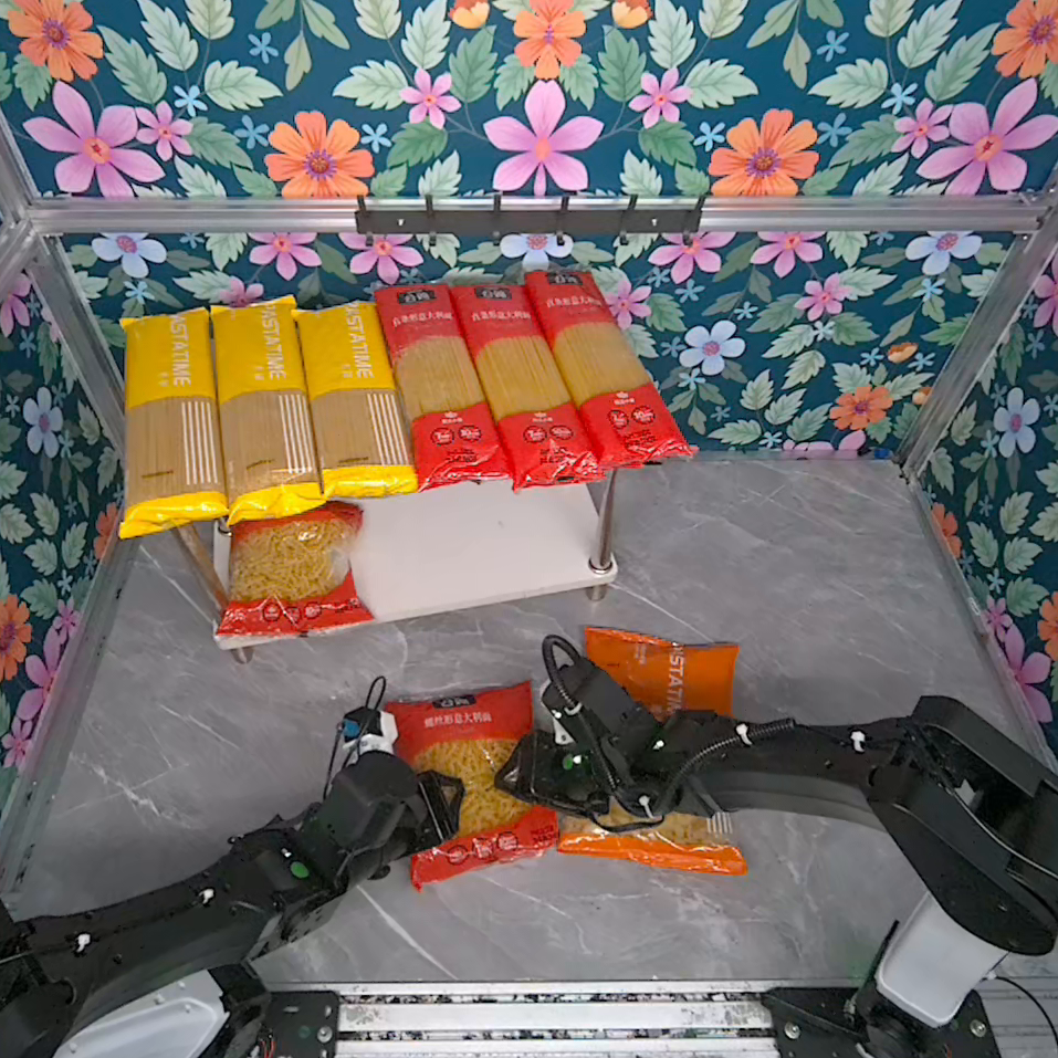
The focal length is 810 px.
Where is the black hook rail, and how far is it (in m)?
(428, 222), 0.936 m
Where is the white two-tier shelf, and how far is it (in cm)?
(422, 554), 102.4 cm
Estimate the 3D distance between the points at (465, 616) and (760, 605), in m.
0.39
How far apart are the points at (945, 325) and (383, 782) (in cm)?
94.9
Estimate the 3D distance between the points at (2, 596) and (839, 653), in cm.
102.6
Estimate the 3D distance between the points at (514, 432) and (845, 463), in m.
0.73
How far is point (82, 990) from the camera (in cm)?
46.2
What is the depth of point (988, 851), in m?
0.46
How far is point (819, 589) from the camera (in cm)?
108.5
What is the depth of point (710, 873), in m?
0.83
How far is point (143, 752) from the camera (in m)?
0.95
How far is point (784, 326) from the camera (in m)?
1.09
